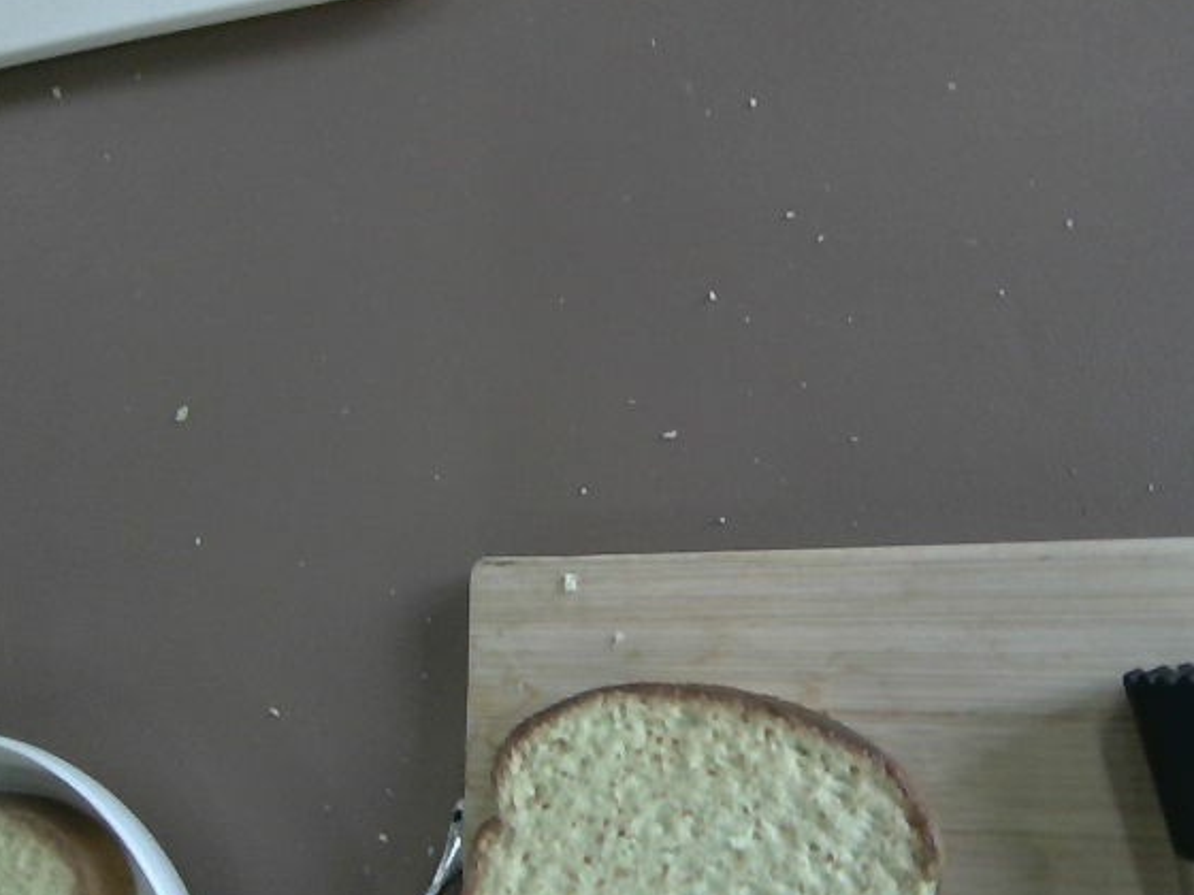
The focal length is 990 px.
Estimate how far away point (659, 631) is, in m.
0.244
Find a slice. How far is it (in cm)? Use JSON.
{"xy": [681, 821], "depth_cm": 21.7}
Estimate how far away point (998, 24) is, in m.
0.267
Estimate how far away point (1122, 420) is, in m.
0.241
